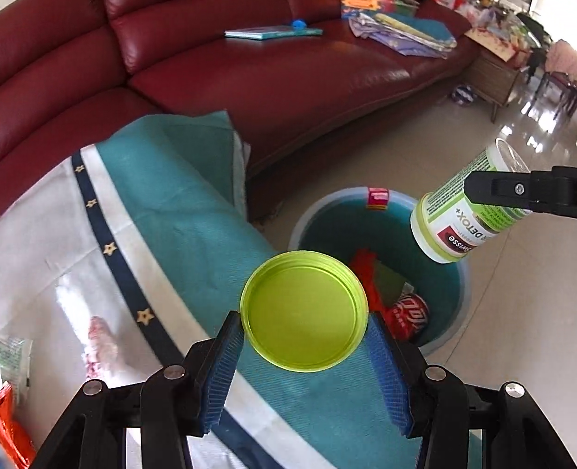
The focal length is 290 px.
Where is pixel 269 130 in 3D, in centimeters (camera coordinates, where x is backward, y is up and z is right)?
(-52.5, 20.0, -3.7)

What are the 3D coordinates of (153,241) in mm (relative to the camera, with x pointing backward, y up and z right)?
(-257, -5, -132)

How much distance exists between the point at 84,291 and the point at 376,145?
1122 millimetres

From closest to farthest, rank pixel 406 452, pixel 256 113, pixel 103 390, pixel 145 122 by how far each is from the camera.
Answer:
pixel 103 390, pixel 406 452, pixel 145 122, pixel 256 113

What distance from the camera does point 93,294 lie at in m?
0.223

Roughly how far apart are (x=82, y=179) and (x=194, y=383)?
0.371m

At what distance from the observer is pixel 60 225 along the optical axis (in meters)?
0.270

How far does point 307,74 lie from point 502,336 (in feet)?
3.044

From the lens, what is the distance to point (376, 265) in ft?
1.365

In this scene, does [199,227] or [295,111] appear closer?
[199,227]

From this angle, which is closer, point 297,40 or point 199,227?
point 199,227

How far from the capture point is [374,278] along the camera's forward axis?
0.406 m

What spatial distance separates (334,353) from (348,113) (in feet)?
2.167

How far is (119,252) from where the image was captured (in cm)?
24.9

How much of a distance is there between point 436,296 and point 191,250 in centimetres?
33.1

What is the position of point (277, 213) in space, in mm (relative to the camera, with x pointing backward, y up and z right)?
(-877, 65, -34)

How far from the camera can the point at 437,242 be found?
0.169 metres

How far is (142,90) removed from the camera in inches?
25.36

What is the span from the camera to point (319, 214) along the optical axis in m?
0.357

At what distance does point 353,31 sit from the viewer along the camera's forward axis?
888 mm

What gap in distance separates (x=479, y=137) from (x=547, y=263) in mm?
809

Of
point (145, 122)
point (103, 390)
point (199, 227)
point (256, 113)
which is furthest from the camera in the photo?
point (256, 113)
